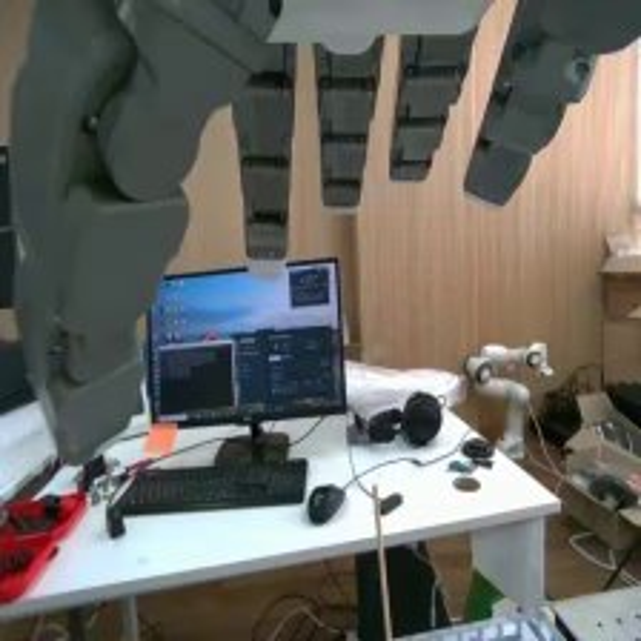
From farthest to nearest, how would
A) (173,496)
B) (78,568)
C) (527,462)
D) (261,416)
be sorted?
1. (527,462)
2. (261,416)
3. (173,496)
4. (78,568)

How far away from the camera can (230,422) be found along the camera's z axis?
1.075 m

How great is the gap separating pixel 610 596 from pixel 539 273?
2755mm

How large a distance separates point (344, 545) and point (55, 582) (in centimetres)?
52.3

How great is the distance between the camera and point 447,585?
174.7 cm

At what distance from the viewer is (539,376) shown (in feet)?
9.702

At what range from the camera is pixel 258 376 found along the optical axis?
3.535 ft

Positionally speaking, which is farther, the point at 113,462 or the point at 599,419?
the point at 599,419

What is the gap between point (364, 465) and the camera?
998mm

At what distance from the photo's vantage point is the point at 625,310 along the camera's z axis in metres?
2.859

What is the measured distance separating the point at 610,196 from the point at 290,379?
3.014 meters

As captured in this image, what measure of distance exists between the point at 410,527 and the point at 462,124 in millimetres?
2493

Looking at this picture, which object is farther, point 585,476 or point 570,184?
point 570,184

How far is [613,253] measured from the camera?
2.924 metres

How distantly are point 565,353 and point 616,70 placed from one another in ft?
5.268

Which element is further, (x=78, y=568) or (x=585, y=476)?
(x=585, y=476)

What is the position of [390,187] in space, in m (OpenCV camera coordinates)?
(0.451, -0.679, 2.683)

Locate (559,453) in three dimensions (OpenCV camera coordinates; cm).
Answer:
(166.8, 72.0, 276.5)

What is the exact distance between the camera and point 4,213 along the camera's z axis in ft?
3.389

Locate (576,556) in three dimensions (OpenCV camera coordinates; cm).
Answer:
(120.1, 85.3, 185.2)

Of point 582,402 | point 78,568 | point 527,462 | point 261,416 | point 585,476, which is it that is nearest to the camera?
point 78,568

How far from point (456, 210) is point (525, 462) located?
1408 mm

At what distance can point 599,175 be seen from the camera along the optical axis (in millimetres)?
2893
